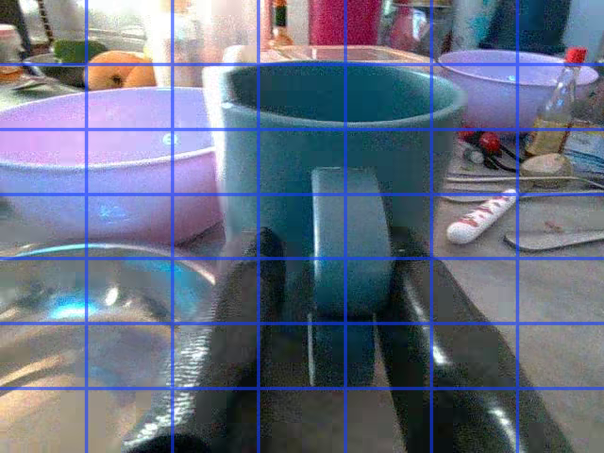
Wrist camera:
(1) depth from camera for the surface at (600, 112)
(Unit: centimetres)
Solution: The surface at (600, 112) appears at a camera distance of 38.9 centimetres.
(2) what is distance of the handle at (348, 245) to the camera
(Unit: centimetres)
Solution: The distance between the lens and the handle at (348, 245) is 7.3 centimetres.
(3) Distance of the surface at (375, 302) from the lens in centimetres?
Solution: From where the picture was taken, the surface at (375, 302) is about 7.2 centimetres away.
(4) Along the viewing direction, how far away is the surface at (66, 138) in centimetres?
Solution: From where the picture was taken, the surface at (66, 138) is about 23.6 centimetres away.
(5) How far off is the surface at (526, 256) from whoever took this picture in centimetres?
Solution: In this image, the depth of the surface at (526, 256) is roughly 22.3 centimetres.
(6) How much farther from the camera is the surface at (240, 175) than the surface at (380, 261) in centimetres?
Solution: From the camera, the surface at (240, 175) is more distant than the surface at (380, 261) by 3.8 centimetres.
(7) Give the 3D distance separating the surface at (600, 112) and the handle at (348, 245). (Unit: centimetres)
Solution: From the surface at (600, 112) to the handle at (348, 245) it is 45.0 centimetres.
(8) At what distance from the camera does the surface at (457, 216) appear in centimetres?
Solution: The distance from the camera to the surface at (457, 216) is 26.0 centimetres.
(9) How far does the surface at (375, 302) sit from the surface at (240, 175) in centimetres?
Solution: The estimated distance from the surface at (375, 302) to the surface at (240, 175) is 5.6 centimetres.
